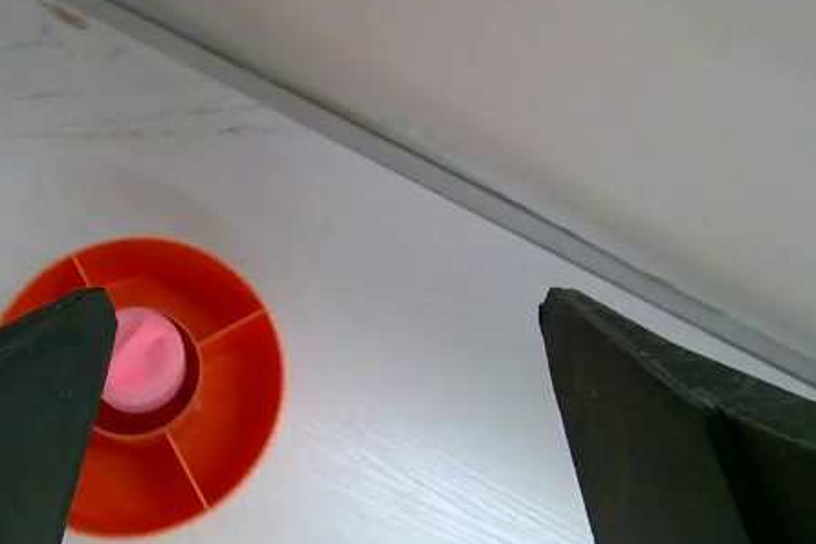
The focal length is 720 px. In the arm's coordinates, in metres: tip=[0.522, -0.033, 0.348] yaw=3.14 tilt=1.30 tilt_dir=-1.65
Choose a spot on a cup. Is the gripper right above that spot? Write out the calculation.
Cup: at (224, 400)
Where the gripper would land: (220, 444)
Error right in the image ≈ 0.001 m
Error up in the image ≈ 0.025 m
Image right, in the arm's axes = (cos(yaw), sin(yaw)) = (cos(3.14), sin(3.14)) = (-1.000, 0.002)
Image up, in the arm's axes = (-sin(yaw), cos(yaw)) = (-0.002, -1.000)
Move = error right × image right + error up × image up = 0.001 × (-1.000, 0.002) + 0.025 × (-0.002, -1.000) = (-0.001, -0.025) m
Goal = tip + move = (0.522, -0.033) + (-0.001, -0.025) = (0.521, -0.058) m
Length of the move = √((-0.001)² + (-0.025)²) = 0.025 m
Lined up (within 0.02 m)? 0.025 ≥ 0.02, so no
